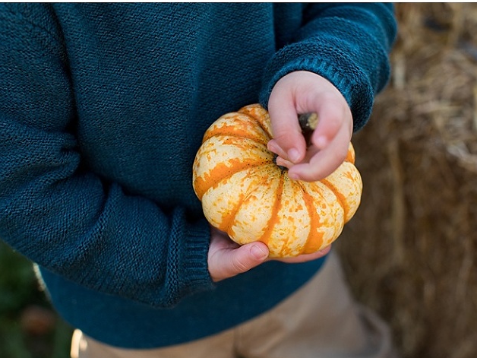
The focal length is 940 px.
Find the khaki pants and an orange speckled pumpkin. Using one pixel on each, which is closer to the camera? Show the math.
Khaki pants: pixel (266, 344), depth: about 72.4 cm
Orange speckled pumpkin: pixel (269, 189), depth: about 54.2 cm
Compare the depths: 54.2 < 72.4
Answer: orange speckled pumpkin
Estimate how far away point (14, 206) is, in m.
0.550
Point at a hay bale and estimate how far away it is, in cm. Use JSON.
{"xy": [451, 194], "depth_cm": 81.1}
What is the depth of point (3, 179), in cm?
54.1
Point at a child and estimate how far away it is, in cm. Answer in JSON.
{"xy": [131, 191], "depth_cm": 61.8}
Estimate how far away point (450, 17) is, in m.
0.920
